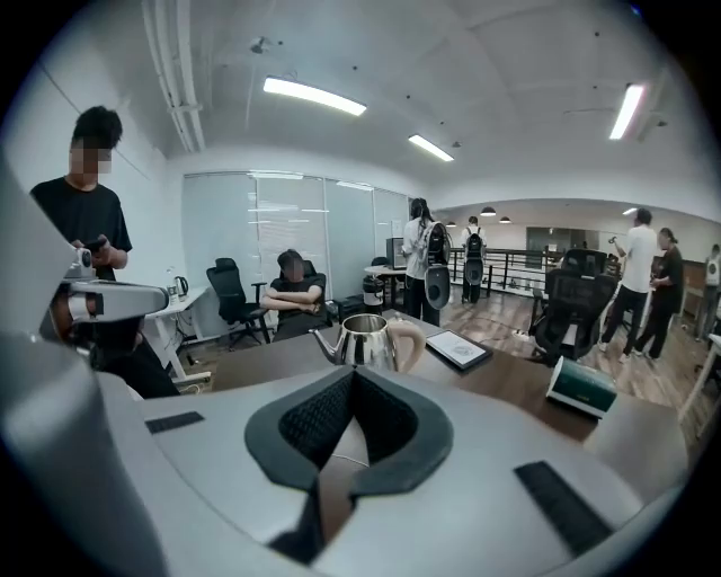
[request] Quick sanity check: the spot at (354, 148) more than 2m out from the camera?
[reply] Yes
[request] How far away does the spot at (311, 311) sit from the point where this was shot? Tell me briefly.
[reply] The spot at (311, 311) sits about 1.23m away.
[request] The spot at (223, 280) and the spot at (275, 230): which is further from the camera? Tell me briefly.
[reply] That would be the spot at (275, 230).
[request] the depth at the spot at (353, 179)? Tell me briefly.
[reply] It's 3.03m away.
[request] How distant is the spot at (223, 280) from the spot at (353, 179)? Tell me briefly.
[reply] Around 2.83m.
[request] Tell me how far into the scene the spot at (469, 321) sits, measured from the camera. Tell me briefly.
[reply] About 2.29m.
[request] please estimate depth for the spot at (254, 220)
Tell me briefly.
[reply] Somewhere near 2.21m.
